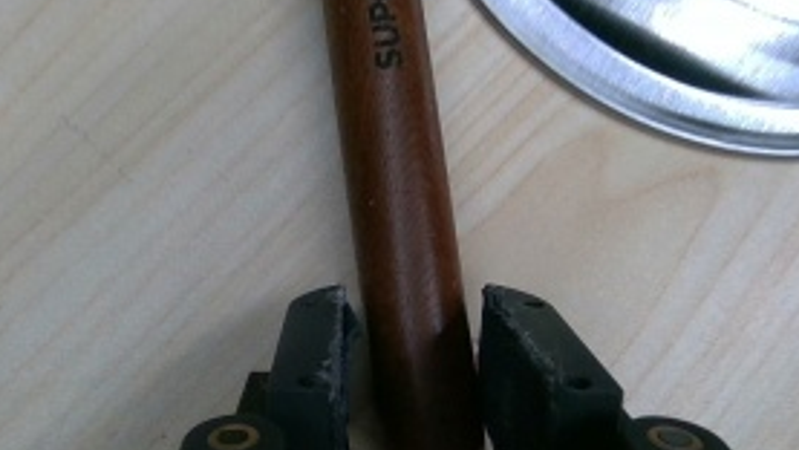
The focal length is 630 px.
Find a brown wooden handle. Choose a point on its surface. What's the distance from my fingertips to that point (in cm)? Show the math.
Where the fingertips would meet: at (414, 341), depth: about 11.4 cm
Brown wooden handle: at (405, 240), depth: about 9.5 cm
Ahead = object depth - fingertip depth = 9.5 - 11.4 = -1.9 cm
Right of the fingertips: about -0.3 cm
Down from the fingertips: about -1.6 cm
Total distance = sqrt(ahead^2 + right^2 + down^2) = sqrt((-1.9)^2 + (-0.3)^2 + (-1.6)^2) = 2.5 cm
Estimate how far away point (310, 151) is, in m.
0.12
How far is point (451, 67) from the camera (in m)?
0.12
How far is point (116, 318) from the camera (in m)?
0.12
